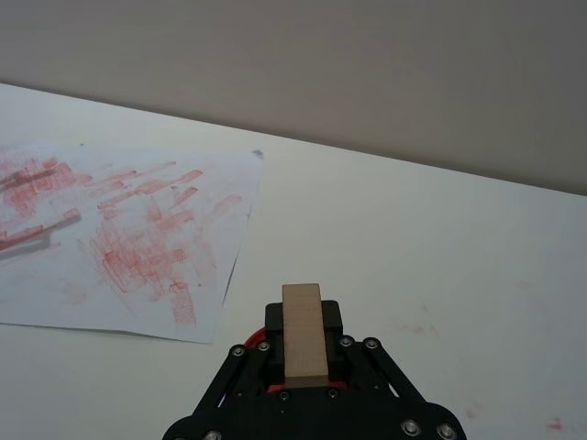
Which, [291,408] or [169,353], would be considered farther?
[169,353]

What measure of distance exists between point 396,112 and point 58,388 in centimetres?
33.4

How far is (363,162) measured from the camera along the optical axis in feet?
1.150

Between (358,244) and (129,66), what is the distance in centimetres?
34.4

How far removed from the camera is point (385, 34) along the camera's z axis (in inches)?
11.70

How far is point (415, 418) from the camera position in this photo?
3.93 inches

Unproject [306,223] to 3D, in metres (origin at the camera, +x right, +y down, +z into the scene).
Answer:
(0.012, 0.002, 0.299)

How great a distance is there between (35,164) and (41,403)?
0.260 metres

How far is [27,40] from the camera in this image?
450 mm

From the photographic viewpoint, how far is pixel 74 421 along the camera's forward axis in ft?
0.627

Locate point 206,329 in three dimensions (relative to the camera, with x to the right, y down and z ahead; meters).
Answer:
(-0.054, 0.070, 0.229)

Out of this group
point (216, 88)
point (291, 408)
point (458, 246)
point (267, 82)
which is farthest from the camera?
point (216, 88)

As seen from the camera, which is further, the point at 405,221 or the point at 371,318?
the point at 405,221

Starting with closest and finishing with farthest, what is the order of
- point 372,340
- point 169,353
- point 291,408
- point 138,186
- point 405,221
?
point 291,408
point 372,340
point 169,353
point 405,221
point 138,186

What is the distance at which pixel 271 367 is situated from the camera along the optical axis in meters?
0.141

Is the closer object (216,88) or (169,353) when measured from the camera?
(169,353)

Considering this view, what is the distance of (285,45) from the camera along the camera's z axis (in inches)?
13.37

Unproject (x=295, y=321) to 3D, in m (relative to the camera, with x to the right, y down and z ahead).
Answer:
(0.002, 0.043, 0.153)

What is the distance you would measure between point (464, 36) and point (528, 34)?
42mm

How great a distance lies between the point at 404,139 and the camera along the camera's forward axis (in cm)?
35.6

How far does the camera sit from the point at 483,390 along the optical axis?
0.200m

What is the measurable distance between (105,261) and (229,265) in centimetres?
9.5

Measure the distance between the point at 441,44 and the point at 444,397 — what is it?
0.256 meters
